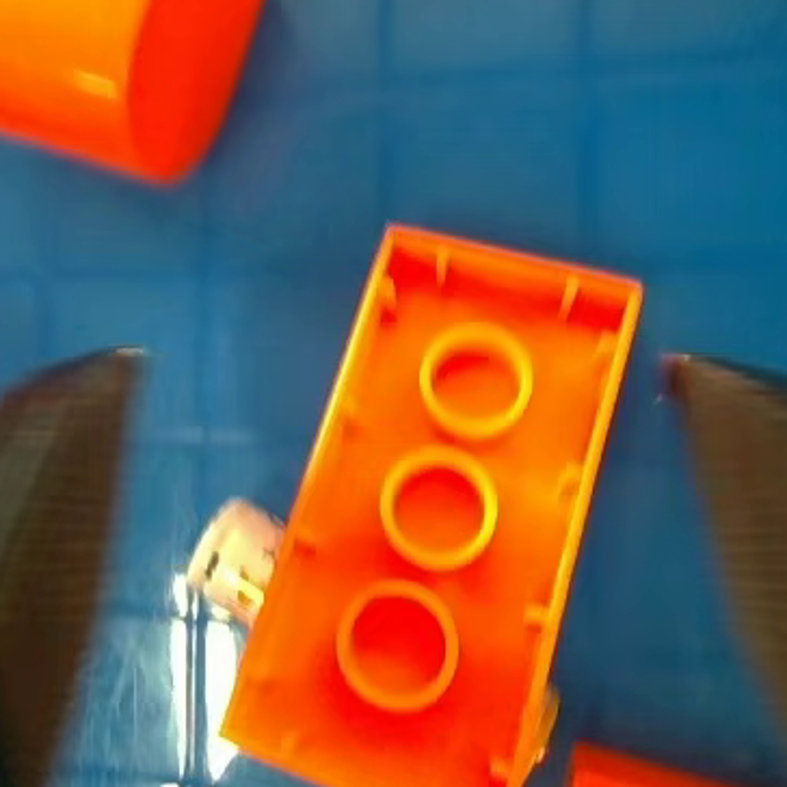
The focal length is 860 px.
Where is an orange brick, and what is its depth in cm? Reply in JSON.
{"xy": [394, 669], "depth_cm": 9.7}
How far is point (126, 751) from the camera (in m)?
0.127
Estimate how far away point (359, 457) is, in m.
0.106
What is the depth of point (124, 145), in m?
0.111
